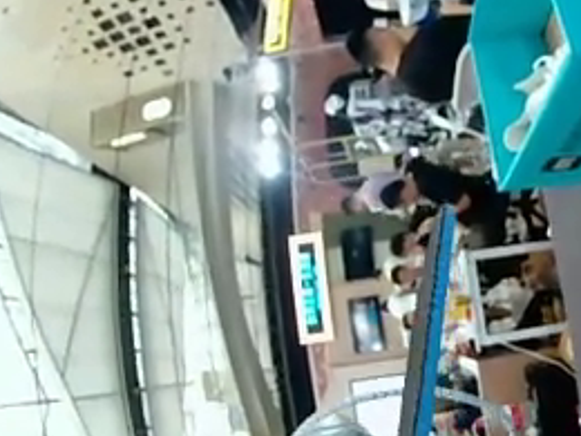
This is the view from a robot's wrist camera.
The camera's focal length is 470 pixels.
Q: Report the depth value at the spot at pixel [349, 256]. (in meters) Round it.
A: 6.64
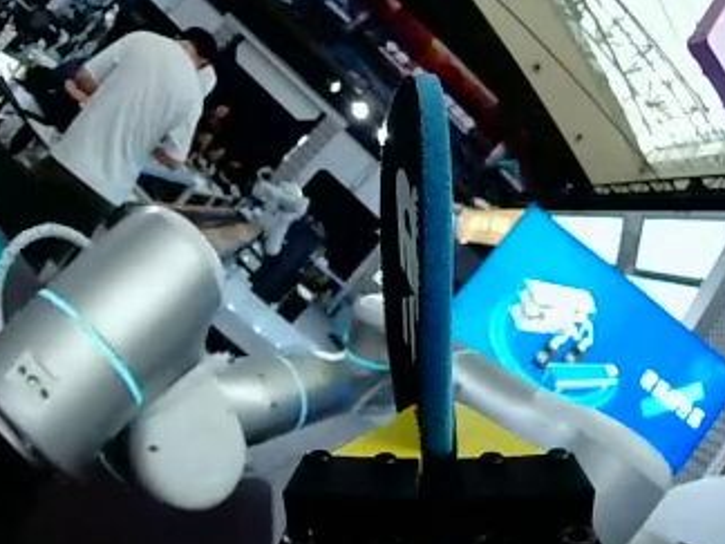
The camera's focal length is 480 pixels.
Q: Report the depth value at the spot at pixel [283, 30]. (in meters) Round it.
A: 5.74
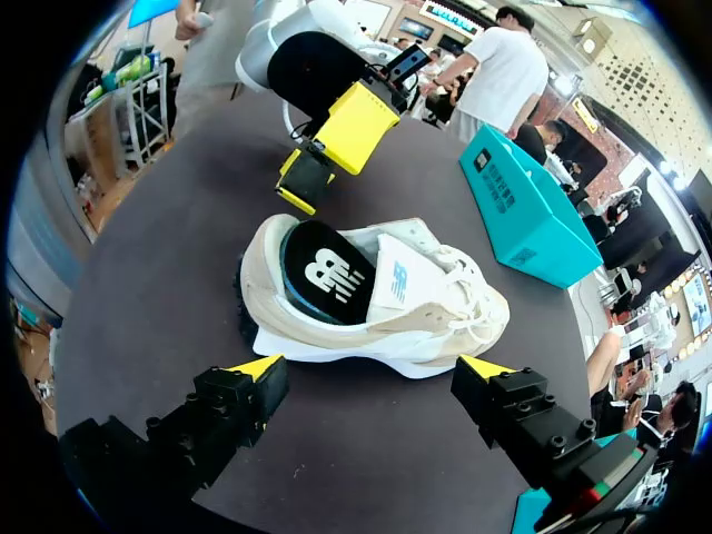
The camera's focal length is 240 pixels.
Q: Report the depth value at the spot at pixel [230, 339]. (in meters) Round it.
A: 0.18
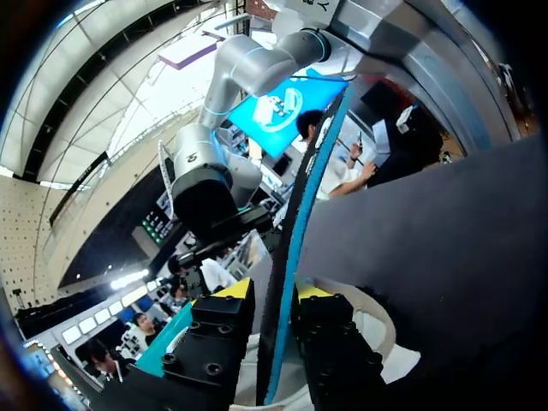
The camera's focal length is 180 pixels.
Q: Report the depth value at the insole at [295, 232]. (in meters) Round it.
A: 0.08
